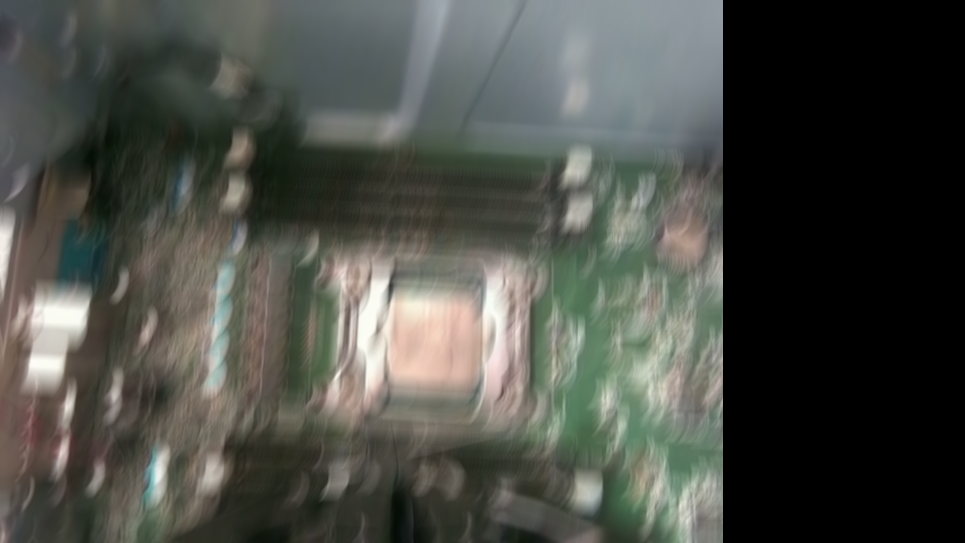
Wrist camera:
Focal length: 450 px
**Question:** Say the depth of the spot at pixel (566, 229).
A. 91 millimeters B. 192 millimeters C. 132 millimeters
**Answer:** B. 192 millimeters

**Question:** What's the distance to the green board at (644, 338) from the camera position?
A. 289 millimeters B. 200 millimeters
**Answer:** B. 200 millimeters

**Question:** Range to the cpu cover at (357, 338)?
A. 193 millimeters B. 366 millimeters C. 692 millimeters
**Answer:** A. 193 millimeters

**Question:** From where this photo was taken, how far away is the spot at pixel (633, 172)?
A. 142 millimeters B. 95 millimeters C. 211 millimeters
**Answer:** C. 211 millimeters

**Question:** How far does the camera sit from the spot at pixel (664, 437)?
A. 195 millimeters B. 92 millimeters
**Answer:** A. 195 millimeters

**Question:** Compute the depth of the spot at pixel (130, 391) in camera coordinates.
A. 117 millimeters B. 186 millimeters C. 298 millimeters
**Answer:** B. 186 millimeters

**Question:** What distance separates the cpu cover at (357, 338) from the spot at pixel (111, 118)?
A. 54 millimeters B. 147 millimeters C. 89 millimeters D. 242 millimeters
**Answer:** B. 147 millimeters

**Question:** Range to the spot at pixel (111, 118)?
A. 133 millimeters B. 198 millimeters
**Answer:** B. 198 millimeters

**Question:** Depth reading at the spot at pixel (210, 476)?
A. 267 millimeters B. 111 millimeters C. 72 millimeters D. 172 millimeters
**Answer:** D. 172 millimeters

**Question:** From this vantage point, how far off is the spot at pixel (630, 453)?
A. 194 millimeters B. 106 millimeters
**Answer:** A. 194 millimeters

